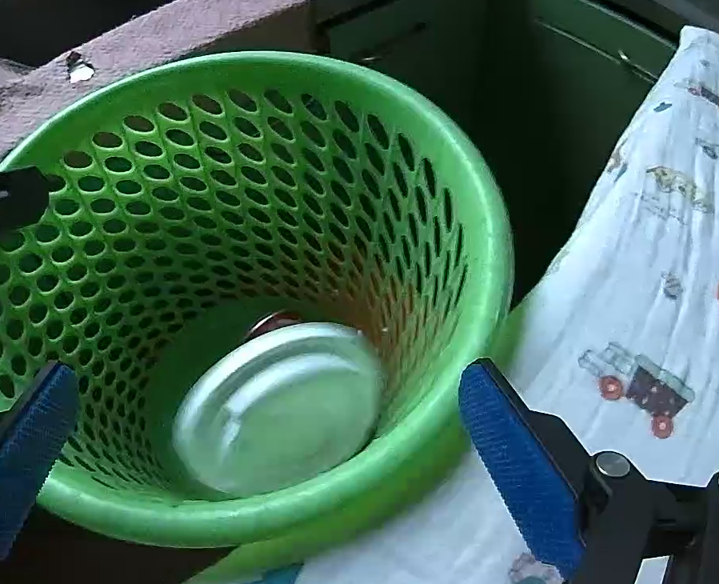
- How far is the spot at pixel (273, 147) from me, looking through this camera?
- Approximately 0.317 m.
- How far is the spot at pixel (455, 79) from me, looking through this camera?
- Approximately 0.667 m.
- How far is the spot at pixel (189, 280) from me, looking through this camera?
- Approximately 0.391 m.
- How far is the spot at pixel (151, 221) from me, looking through this camera?
- Approximately 0.329 m.
- How far is the spot at pixel (231, 546) from me, looking through this camera?
- Approximately 0.137 m.
- How far is the spot at pixel (524, 102) from me, looking through this camera?
- Approximately 0.711 m.
